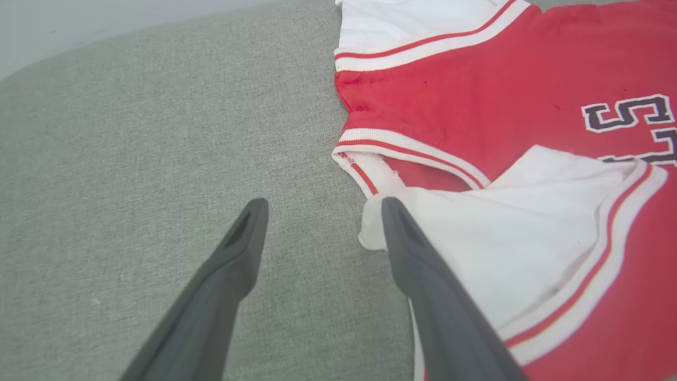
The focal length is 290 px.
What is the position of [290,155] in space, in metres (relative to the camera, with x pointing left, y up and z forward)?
(0.031, 0.023, 0.190)

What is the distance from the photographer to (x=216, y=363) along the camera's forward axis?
2.68 inches

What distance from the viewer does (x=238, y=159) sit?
192 mm

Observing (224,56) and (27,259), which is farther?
(224,56)

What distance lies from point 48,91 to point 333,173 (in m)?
0.281

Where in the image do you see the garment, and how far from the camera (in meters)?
(553, 98), 0.200 meters

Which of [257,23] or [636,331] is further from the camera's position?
[257,23]

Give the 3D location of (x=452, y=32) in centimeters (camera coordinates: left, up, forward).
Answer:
(-8.9, 12.4, 22.5)

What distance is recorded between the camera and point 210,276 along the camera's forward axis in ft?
0.237

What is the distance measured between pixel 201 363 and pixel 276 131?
0.525 ft

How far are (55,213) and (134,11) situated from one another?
38.4cm

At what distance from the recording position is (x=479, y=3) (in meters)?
0.242

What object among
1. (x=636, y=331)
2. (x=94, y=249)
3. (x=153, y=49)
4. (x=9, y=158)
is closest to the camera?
(x=636, y=331)

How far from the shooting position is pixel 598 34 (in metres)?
0.229

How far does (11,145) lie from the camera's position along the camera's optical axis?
0.221 metres

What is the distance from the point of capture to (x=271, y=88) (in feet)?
0.724

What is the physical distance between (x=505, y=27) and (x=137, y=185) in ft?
0.983

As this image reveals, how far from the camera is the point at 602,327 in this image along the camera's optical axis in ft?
0.433
